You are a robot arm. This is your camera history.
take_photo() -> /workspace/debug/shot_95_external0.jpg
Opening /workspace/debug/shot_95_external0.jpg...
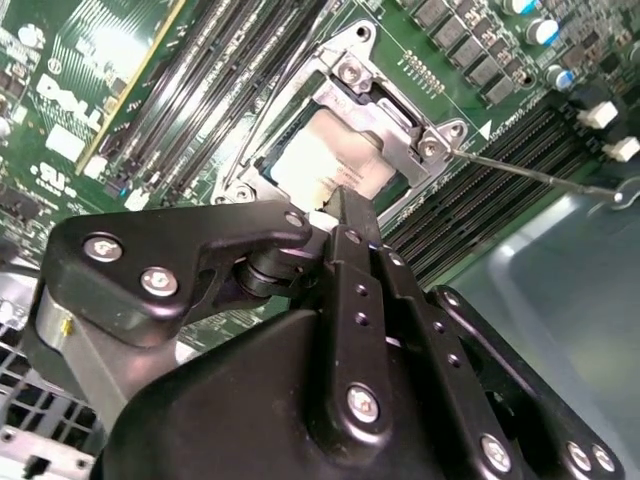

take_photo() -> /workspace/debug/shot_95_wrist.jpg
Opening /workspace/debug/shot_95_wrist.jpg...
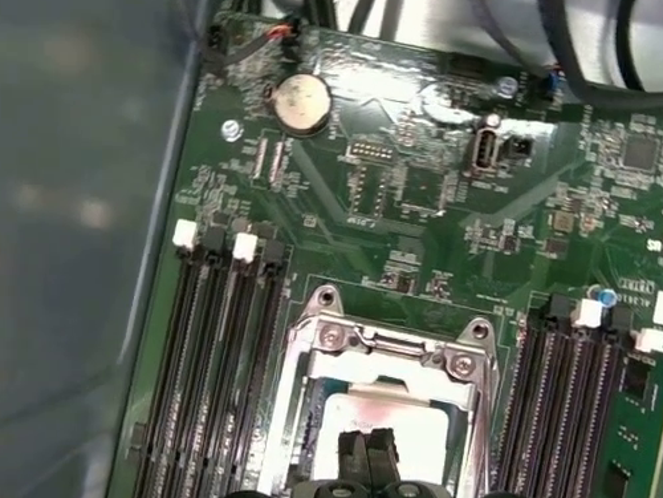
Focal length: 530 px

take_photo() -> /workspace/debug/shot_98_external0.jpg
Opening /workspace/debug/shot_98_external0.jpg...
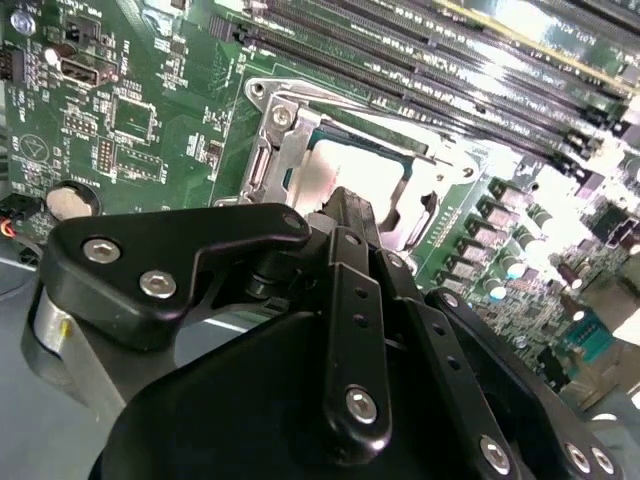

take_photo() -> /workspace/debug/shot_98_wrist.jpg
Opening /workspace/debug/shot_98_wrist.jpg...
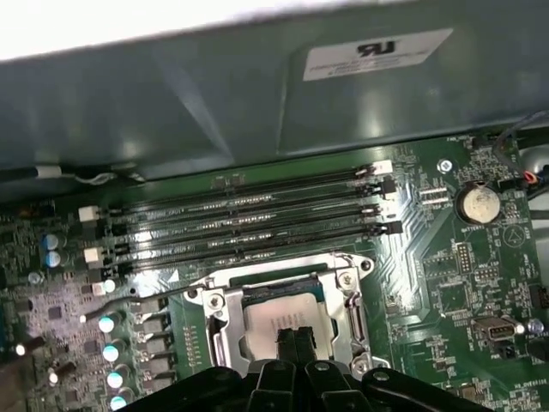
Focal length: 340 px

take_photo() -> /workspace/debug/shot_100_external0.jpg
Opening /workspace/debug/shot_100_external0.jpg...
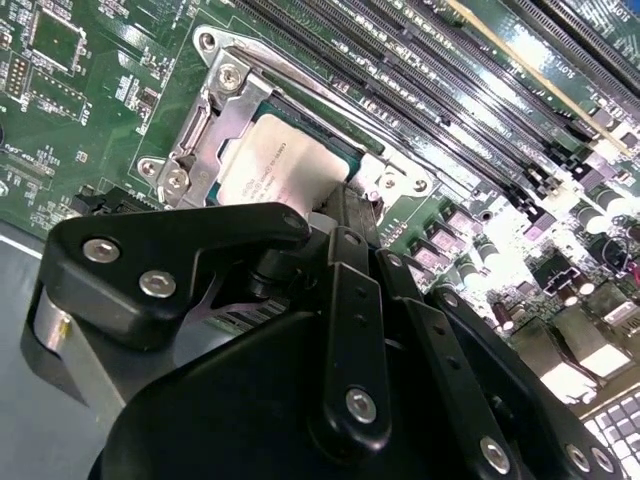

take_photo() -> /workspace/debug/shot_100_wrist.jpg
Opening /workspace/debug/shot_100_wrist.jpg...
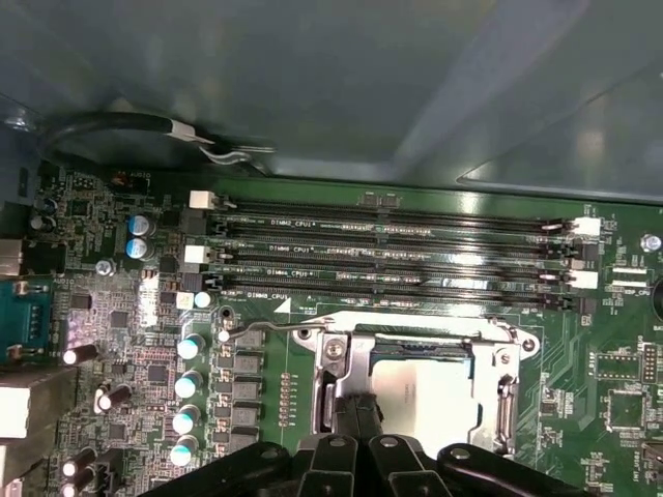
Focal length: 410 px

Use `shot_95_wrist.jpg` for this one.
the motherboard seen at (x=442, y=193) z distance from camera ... 0.19 m
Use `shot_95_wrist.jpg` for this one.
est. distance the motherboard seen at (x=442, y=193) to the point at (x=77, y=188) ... 0.12 m
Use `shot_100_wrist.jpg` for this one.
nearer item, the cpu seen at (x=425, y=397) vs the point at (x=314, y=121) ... the point at (x=314, y=121)
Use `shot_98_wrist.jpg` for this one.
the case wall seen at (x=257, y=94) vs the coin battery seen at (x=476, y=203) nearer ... the case wall
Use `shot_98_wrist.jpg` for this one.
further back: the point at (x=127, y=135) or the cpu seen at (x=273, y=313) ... the cpu seen at (x=273, y=313)
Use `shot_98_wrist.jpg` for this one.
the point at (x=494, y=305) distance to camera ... 0.19 m
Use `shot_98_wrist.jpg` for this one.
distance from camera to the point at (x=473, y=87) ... 0.11 m
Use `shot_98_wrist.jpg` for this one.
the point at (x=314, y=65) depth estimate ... 0.08 m
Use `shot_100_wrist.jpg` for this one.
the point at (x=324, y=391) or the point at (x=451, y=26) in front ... the point at (x=451, y=26)
